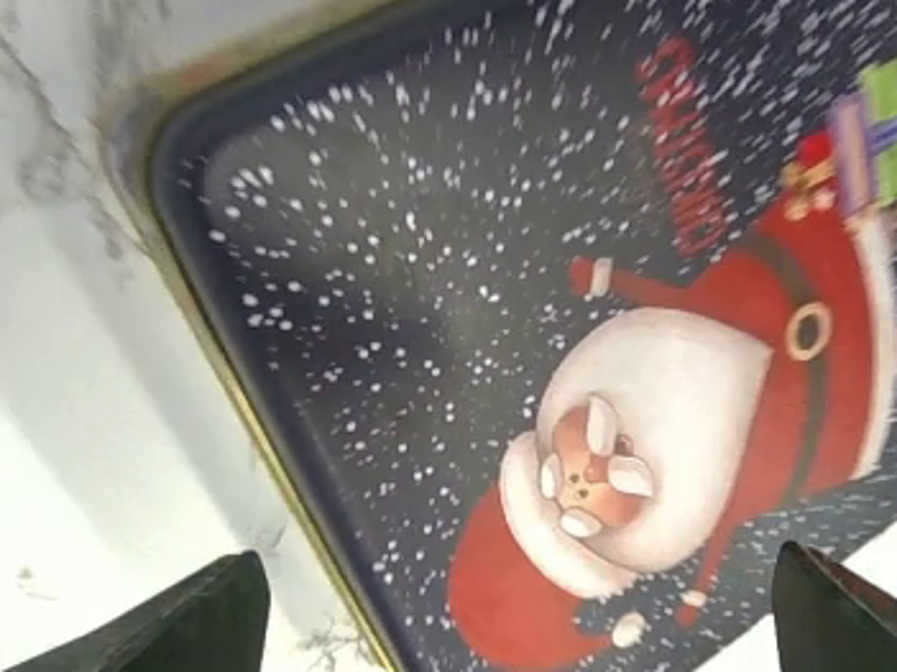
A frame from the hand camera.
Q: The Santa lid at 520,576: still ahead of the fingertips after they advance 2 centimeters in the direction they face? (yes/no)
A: yes
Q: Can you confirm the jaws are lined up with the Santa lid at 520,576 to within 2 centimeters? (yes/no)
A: no
